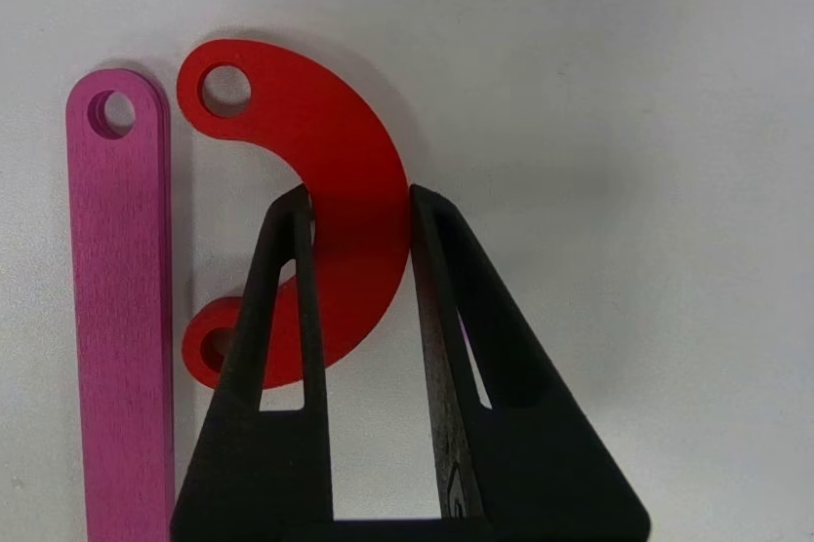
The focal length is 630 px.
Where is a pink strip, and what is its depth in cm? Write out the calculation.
Pixel: (116, 163)
Edges: (77, 324), (170, 323)
Apparent size = √((170 − 77)² + (324 − 323)²) = 93 px
True size ≈ 1.8 cm
Distance = focal length × true size / apparent size = 630 × 1.8 / 93 = 12.2 cm
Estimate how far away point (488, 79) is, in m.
0.110
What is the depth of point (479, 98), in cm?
11.1
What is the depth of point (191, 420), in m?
0.130
